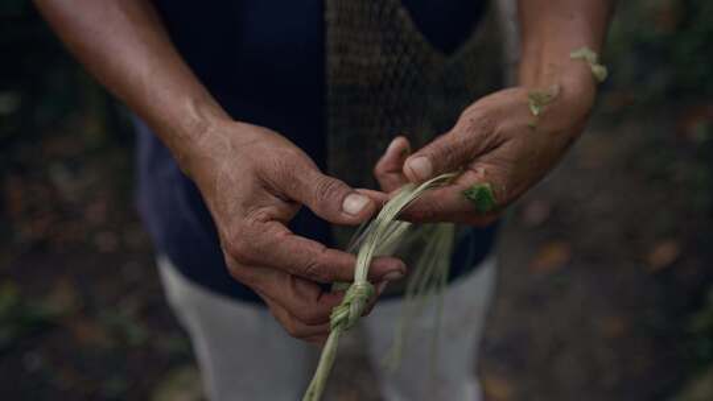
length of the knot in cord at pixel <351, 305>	1 inch
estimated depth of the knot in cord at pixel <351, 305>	22 inches
